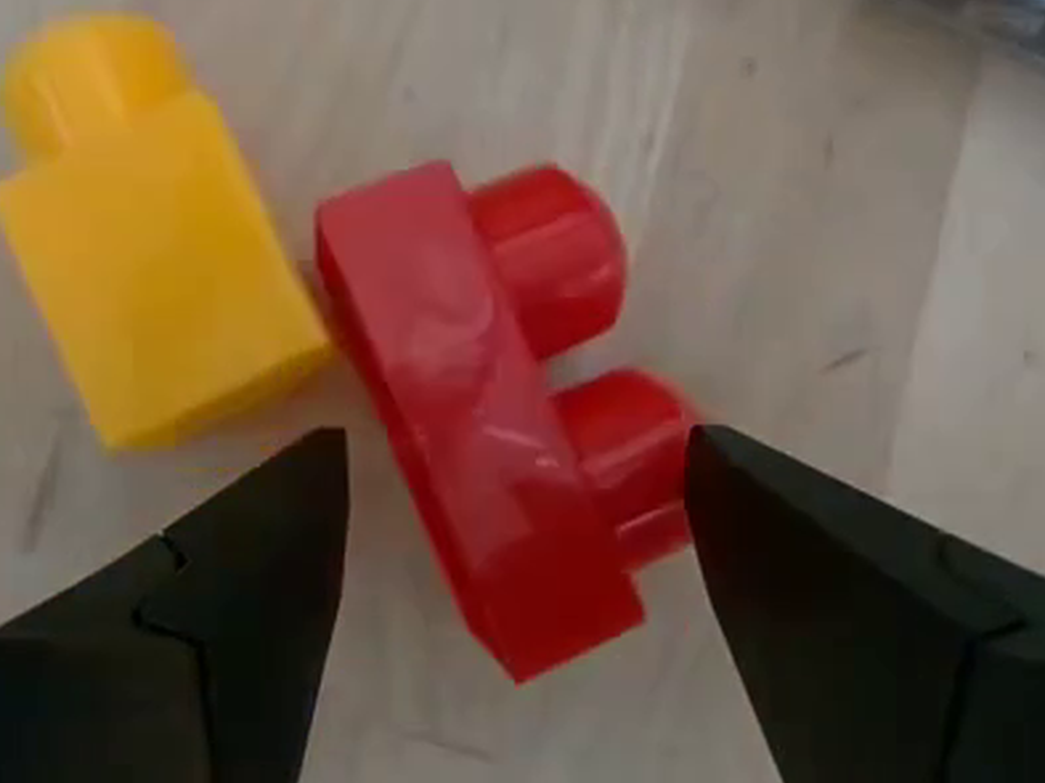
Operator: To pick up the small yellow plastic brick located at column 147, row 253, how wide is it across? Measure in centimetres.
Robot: 3.1
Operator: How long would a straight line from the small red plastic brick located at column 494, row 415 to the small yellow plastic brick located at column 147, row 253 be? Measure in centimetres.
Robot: 4.8
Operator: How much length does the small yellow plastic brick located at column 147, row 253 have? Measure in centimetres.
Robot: 5.6
